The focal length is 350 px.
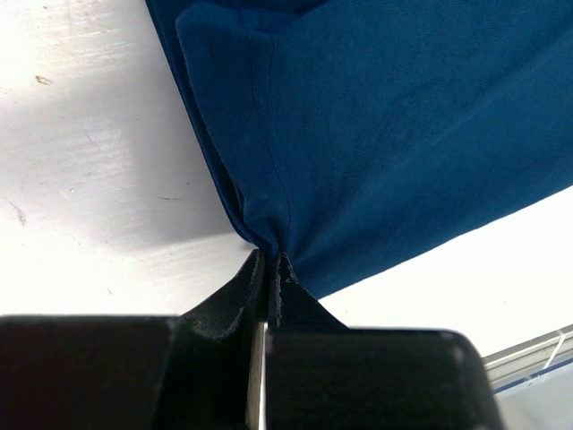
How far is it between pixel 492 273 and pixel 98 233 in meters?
0.252

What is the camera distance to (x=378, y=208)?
167mm

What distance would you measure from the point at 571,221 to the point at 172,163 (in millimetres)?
266

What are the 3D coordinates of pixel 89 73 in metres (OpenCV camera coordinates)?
(-0.062, -0.046, 0.110)

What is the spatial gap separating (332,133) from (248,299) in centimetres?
8.0

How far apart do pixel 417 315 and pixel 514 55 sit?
0.175 m

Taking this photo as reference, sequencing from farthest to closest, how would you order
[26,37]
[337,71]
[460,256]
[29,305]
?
[460,256] → [29,305] → [337,71] → [26,37]

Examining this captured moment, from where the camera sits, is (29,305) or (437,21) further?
(29,305)

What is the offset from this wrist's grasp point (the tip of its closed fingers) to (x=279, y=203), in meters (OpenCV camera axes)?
(0.004, -0.023, -0.004)

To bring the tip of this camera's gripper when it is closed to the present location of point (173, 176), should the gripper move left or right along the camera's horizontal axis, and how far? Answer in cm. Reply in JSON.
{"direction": "left", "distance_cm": 3.8}

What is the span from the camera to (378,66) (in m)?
0.132

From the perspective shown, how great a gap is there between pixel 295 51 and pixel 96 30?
0.063 metres

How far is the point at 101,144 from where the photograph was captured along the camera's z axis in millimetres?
123

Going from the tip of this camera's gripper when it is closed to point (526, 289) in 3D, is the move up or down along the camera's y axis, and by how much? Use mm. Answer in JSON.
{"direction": "down", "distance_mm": 41}

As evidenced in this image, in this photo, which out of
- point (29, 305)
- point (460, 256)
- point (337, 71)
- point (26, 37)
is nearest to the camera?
point (26, 37)

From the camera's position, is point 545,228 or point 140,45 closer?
point 140,45

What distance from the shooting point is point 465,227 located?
19.8 cm

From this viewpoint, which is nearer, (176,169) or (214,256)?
(176,169)

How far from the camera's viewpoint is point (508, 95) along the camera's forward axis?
0.160 m

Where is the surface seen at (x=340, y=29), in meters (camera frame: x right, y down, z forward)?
(0.019, -0.065, 0.121)

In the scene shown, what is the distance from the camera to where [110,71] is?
112 mm

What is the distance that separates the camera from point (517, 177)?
0.626 feet

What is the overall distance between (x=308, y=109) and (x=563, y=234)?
0.746 feet

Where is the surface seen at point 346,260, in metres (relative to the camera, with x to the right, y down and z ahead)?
(0.031, 0.022, 0.177)

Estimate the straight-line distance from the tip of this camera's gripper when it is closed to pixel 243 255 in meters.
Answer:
0.027

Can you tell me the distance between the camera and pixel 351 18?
120 mm

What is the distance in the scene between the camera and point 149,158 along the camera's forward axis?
131 millimetres
